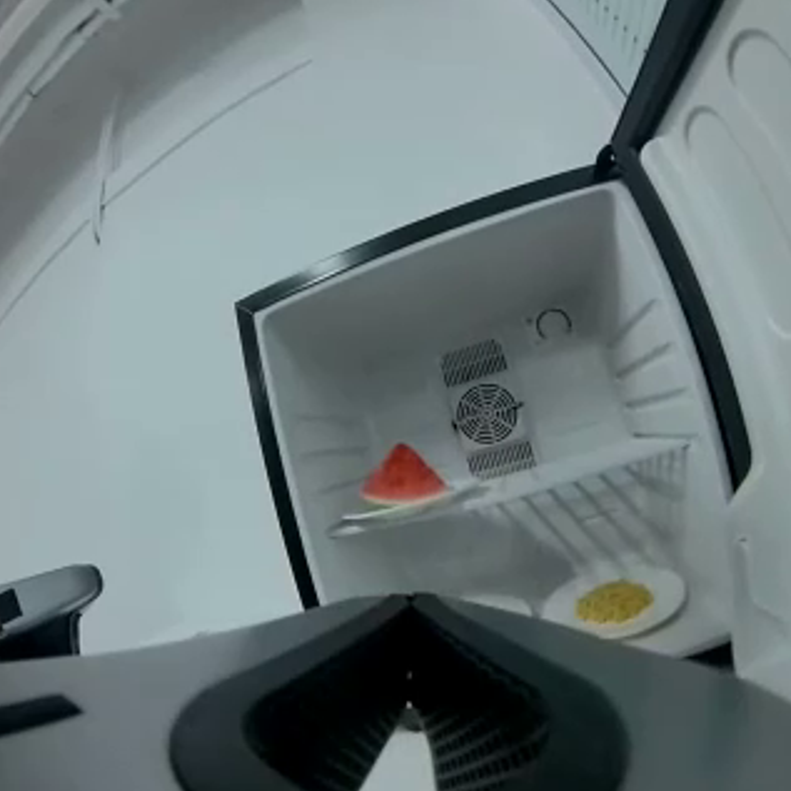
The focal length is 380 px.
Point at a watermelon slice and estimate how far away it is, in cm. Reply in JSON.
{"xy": [405, 480], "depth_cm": 38.5}
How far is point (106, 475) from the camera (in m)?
0.929
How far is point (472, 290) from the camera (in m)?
0.410
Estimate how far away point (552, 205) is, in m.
0.298
